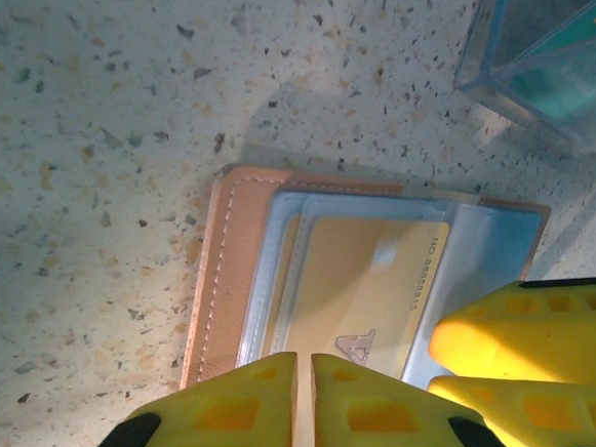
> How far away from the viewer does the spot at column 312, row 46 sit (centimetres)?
Roughly 9.1 cm from the viewpoint.
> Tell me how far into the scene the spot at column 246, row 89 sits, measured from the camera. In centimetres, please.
That's 8.5 cm.
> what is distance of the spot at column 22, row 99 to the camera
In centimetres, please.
Depth: 6.4 cm.
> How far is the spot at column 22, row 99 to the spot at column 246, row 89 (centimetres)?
I get 4.1 cm.
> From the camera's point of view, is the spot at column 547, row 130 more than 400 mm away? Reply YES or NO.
NO
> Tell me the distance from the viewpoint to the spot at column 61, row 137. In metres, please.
I'd estimate 0.069 m.
